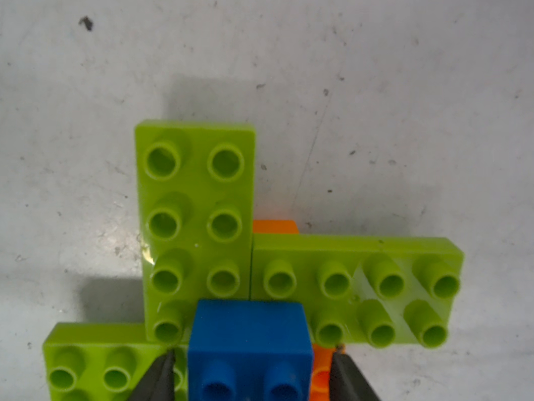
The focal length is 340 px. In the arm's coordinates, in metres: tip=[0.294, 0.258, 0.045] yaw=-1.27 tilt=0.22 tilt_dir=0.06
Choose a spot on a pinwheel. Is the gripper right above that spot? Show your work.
Pinwheel: at (195, 212)
Spot straight below the gripper: (258, 374)
Offset right in the image ~ -0.017 m
Offset up in the image ~ 0.042 m
Image right, in the arm's axes = (cos(yaw), sin(yaw)) = (cos(-1.27), sin(-1.27)) = (0.296, -0.955)
Image up, in the arm's axes = (-sin(yaw), cos(yaw)) = (0.955, 0.296)
Move = offset right * image right + offset up * image up = -0.017 * (0.296, -0.955) + 0.042 * (0.955, 0.296) = (0.035, 0.029) m
Goal = tip + move = (0.294, 0.258) + (0.035, 0.029) = (0.329, 0.287) m
Length of the move = sqrt(0.035**2 + 0.029**2) = 0.045 m
Lined up (within 0.02 m)? 0.045 >= 0.02, so no
